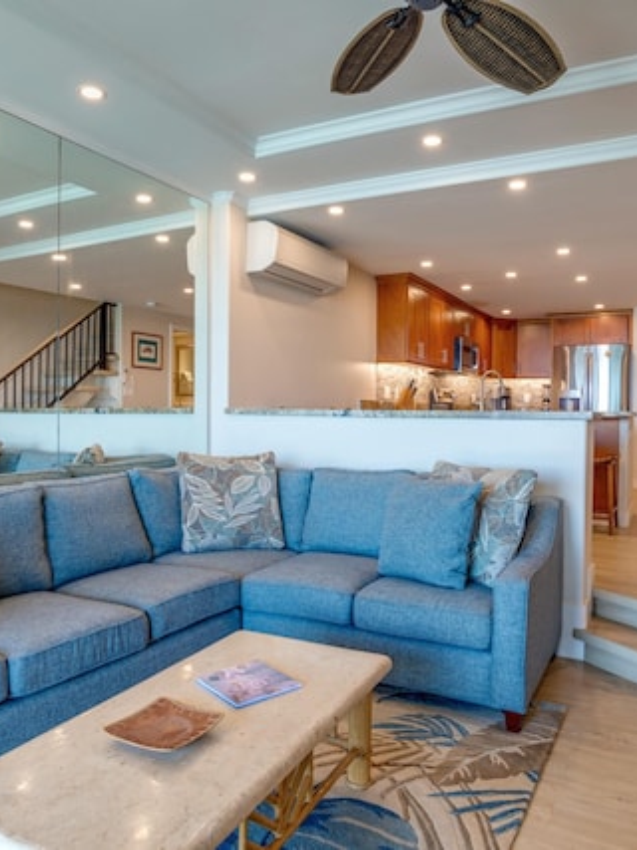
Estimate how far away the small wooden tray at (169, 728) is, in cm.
155.1
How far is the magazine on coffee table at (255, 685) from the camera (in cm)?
183.1
